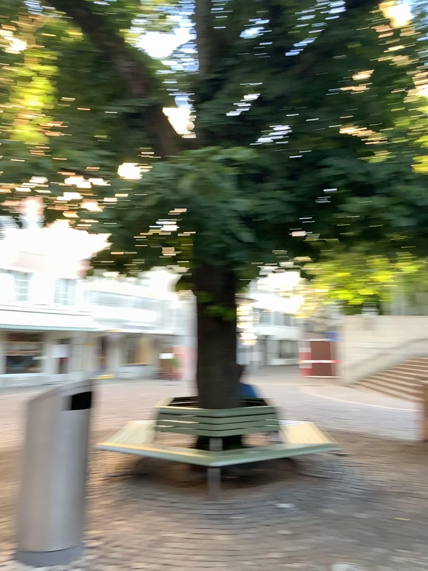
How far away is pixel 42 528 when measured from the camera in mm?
3160

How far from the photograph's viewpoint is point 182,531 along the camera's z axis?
3609 mm

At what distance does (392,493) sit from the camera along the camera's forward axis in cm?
451

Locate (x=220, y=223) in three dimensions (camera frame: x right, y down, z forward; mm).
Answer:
(75, -559, 4719)

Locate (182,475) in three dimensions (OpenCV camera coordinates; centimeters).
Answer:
(-32, 204, 495)

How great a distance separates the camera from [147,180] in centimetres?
404

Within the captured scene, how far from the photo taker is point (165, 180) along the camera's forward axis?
12.8ft

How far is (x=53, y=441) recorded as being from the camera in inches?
122

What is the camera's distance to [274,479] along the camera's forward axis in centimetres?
484

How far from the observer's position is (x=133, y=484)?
4.70m

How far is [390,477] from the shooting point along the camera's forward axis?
4984mm

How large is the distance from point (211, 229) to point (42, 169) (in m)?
1.73

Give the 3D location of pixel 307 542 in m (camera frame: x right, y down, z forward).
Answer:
(0.68, 1.90, 3.44)

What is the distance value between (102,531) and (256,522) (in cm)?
120
